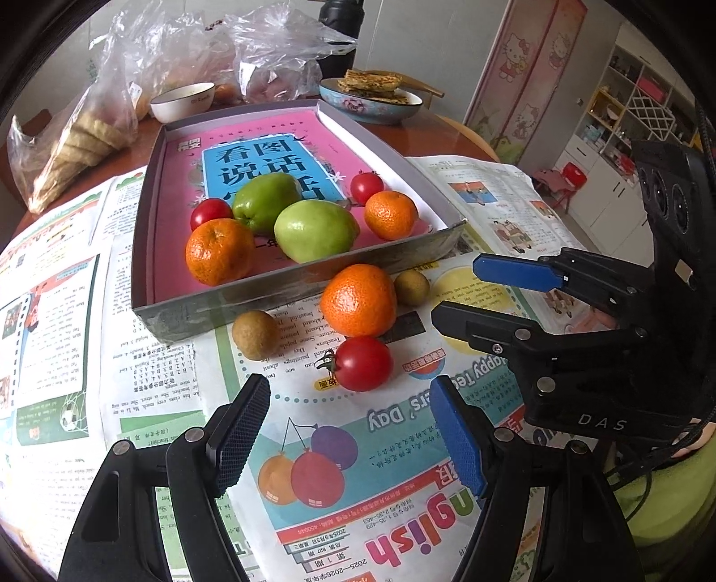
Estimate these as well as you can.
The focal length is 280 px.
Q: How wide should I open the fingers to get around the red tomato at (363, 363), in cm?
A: About 3.0 centimetres across.
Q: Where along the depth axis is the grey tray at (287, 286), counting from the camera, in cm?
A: Around 14.9 centimetres.
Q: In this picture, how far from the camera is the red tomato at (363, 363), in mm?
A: Roughly 133 millimetres.
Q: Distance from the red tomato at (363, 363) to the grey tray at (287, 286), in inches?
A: They're about 2.3 inches apart.
